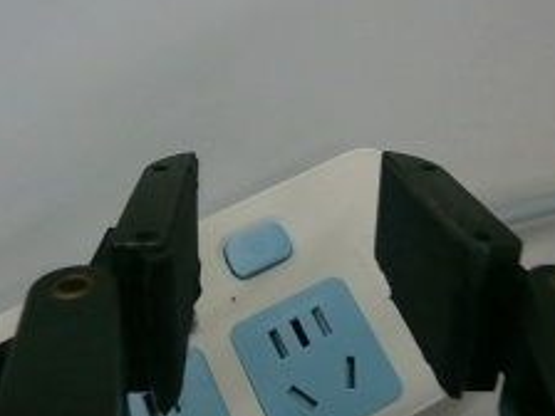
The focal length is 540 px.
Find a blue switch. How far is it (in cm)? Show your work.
Position in the image: (258, 246)
Opposite edges: (226, 263), (286, 233)
Span in the image = sqrt((286 - 226)^2 + (263 - 233)^2) = 67 px
Actual span ≈ 1.9 cm
Distance = focal length * actual span / span in the image = 540 * 1.9 / 67 = 15.3 cm
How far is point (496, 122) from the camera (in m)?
0.200
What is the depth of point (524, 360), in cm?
6.9
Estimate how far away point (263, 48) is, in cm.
21.8
